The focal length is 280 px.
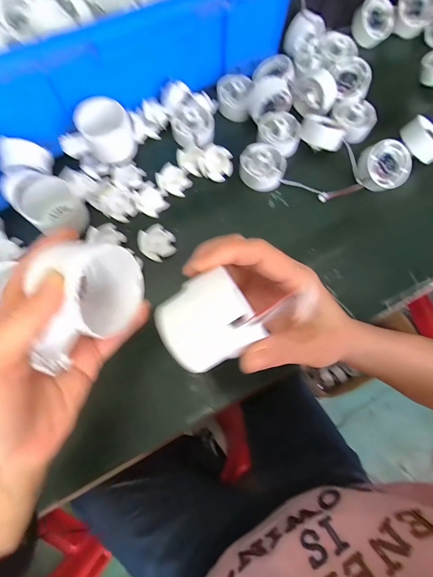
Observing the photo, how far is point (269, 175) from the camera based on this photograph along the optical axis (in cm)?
35.4

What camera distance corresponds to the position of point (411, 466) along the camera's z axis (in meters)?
0.92

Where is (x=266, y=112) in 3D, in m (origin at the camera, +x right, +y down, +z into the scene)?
(0.068, -0.240, 0.378)

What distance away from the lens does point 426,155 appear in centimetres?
36.3

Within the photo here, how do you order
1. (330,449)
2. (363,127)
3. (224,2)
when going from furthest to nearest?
(330,449) → (363,127) → (224,2)

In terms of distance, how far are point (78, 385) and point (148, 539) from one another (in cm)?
38.3

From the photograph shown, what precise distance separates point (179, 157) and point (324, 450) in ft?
1.65

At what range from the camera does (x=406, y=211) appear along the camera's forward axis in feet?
1.36

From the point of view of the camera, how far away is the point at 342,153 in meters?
0.36

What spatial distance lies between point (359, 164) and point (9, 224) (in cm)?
44.4

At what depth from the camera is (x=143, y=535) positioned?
41.0 cm

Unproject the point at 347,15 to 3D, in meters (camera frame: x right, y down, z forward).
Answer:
(0.196, -0.409, 0.415)

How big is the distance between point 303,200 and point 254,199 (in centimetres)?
6.4

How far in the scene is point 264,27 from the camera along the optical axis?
0.36 metres

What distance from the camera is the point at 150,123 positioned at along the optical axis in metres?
0.38

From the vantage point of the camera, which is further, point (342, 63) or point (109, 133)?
point (342, 63)

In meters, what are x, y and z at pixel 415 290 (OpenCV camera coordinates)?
(0.234, 0.002, 0.326)

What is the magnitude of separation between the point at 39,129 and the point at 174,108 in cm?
16.9

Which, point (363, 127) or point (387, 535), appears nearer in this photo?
point (387, 535)

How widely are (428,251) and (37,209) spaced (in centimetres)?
52.1

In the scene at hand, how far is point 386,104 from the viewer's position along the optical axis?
0.52 meters

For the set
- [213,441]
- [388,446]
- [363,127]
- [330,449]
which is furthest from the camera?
[388,446]

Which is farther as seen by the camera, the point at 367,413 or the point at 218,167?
the point at 367,413
